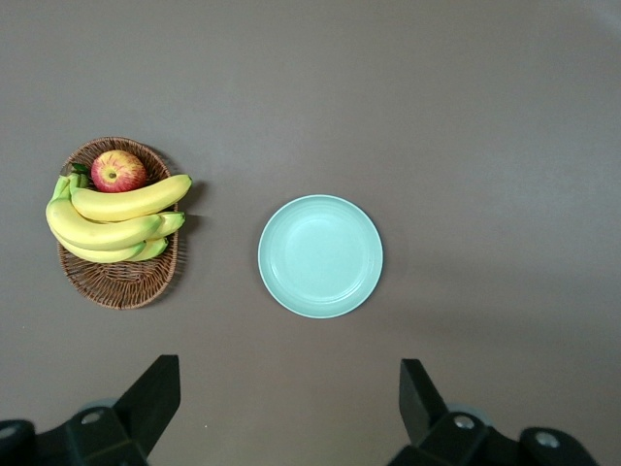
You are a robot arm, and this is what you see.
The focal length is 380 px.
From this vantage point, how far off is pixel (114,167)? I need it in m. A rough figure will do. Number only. 0.55
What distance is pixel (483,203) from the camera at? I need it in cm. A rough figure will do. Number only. 60
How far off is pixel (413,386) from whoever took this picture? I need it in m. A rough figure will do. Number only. 0.13
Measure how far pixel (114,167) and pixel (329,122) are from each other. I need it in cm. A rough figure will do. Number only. 33
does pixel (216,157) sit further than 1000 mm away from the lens No.
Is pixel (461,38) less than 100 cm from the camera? Yes.
